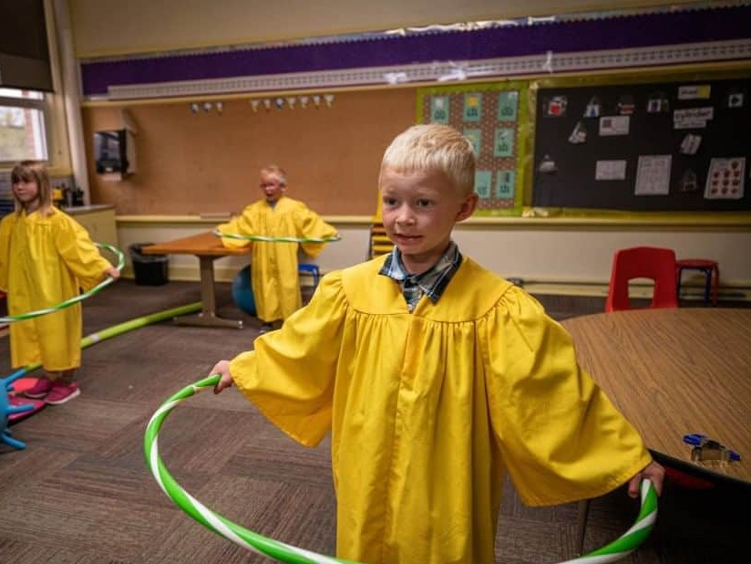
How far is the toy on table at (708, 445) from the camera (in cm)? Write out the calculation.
Edge pixels: (682, 436), (740, 460)
Physical size ≈ 14.6 cm
Size in the image = √((740 − 682)² + (460 − 436)²) = 63 px
Focal length ≈ 630 px
Depth = focal length × physical size ÷ size in the image = 630 × 14.6 ÷ 63 = 146.0 cm
